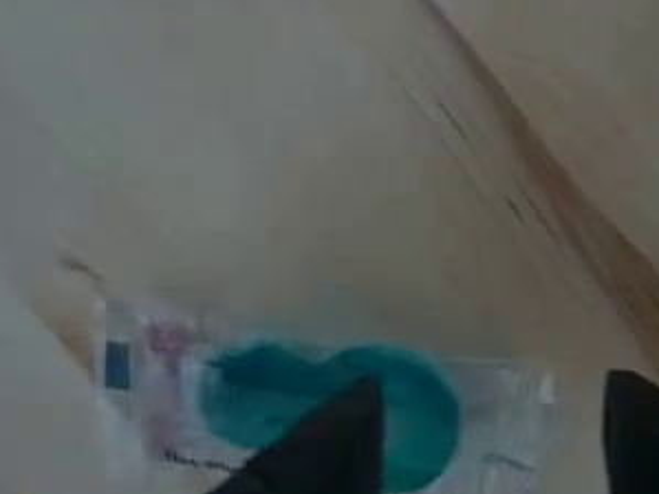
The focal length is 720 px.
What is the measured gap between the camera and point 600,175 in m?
0.113

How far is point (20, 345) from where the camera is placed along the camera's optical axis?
145mm

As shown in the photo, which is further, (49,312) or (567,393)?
(49,312)

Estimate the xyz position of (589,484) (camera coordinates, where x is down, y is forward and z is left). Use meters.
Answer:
(0.042, 0.122, -0.047)

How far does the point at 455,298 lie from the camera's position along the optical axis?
0.402 feet

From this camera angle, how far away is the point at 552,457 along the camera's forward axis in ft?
0.402

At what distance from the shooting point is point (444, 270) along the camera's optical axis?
0.122m

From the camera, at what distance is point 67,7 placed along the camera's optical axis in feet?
0.433

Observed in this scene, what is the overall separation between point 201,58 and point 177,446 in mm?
73

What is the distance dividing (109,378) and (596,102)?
0.336 feet

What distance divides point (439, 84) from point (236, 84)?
1.38 inches

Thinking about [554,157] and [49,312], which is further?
[49,312]

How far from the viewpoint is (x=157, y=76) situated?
13.0 cm

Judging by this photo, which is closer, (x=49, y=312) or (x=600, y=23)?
(x=600, y=23)

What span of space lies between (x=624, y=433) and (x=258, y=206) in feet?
0.238

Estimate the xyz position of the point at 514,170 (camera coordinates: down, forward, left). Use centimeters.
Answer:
(-1.3, 11.7, -3.1)

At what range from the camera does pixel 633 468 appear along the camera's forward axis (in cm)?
8.2

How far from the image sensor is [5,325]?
14.6 cm

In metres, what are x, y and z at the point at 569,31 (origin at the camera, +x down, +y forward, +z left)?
(-0.034, 0.111, -0.038)

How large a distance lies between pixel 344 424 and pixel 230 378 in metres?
0.055

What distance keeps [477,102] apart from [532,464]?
6.4 cm
